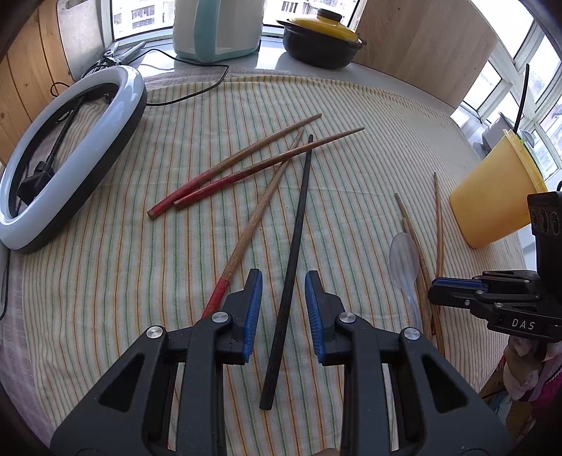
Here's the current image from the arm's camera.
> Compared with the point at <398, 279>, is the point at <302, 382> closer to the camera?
Yes.
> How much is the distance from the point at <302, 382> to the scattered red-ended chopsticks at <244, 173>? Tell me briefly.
My estimate is 16 centimeters.
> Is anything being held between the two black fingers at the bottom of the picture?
No, nothing appears to be held
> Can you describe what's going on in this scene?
A black two-fingered gripper reaches over a striped cloth on a table, where several wooden sticks with red ends, a long black stick and a spoon are lying. A yellow container, a dark pot with a yellow lid and a pale blue-grey vessel stand around the edges near the windows. On the right, a gloved hand is next to another black gripper-like device.
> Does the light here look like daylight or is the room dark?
Bright daylight, coming from the windows
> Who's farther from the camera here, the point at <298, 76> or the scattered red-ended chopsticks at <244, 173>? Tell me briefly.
That would be the point at <298, 76>.
